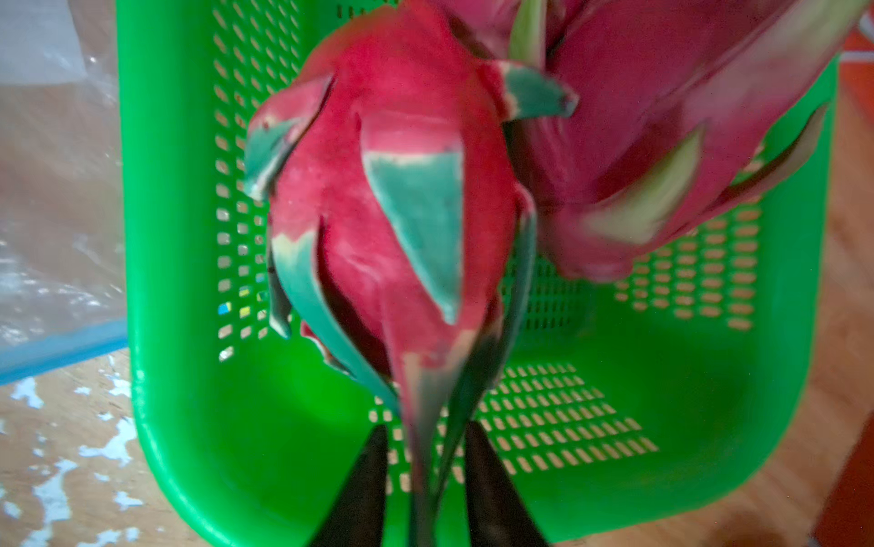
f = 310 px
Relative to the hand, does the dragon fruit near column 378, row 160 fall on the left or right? Left
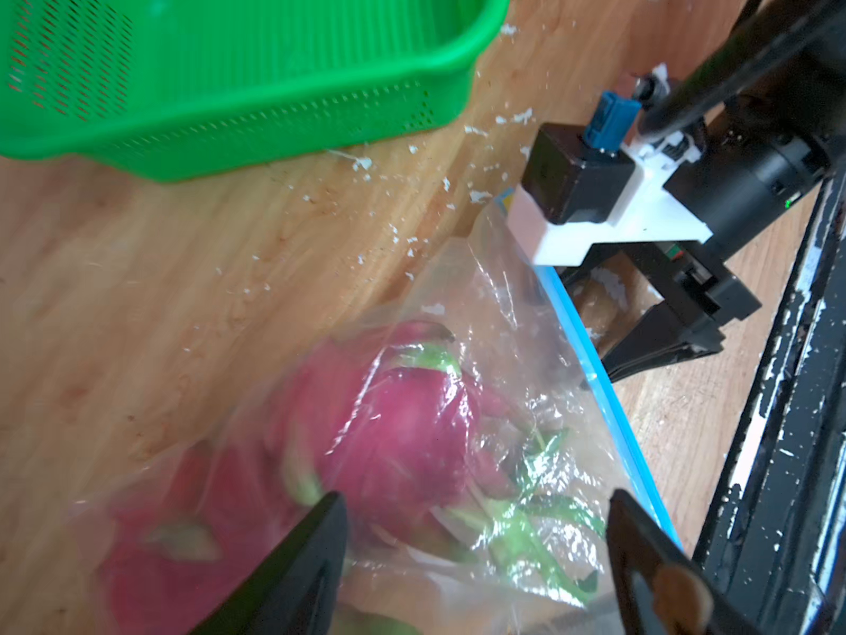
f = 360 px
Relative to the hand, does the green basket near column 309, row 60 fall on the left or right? Left
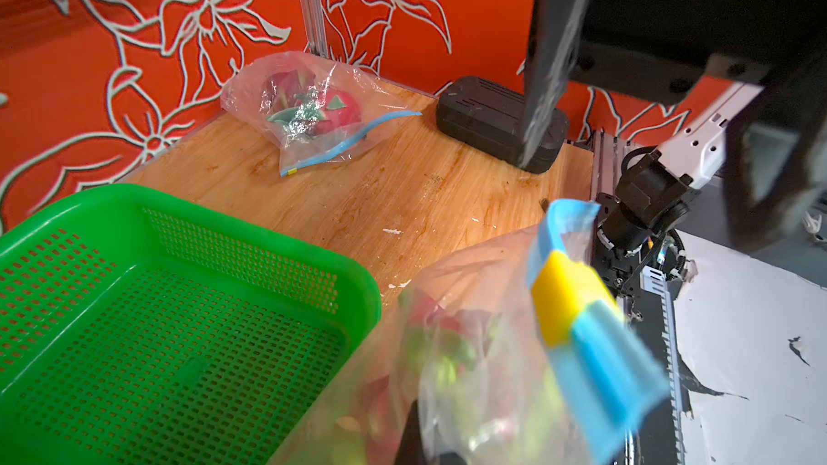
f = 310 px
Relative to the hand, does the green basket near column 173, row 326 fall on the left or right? Left
